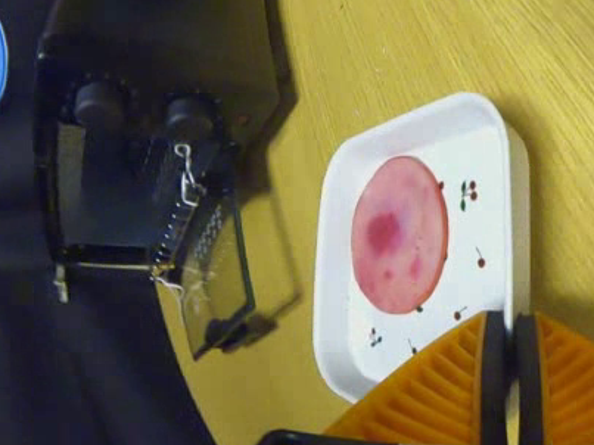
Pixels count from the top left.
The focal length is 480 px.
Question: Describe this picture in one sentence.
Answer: A gripper with orange ridged fingers holds the edge of a white tray with cherry designs and a round pink item on it, near a small black toaster oven with its door open.

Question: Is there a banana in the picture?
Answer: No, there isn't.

Question: Based on this photo, what's the distance between the spot at (214,339) and the black toaster oven at (152,75)? Tell me briefly.
Answer: About 10.3 in.

Question: The spot at (410,146) — depth? Tell me briefly.
Answer: It's about 8.7 in away.

Question: From this vantage point, how far off is the white tray at (506,164)? Tell me briefly.
Answer: 5.9 in, roughly.

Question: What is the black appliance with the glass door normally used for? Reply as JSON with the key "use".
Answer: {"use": "toasting or heating food"}

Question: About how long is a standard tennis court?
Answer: A standard tennis court is about 23.8 metres (78 feet) long.

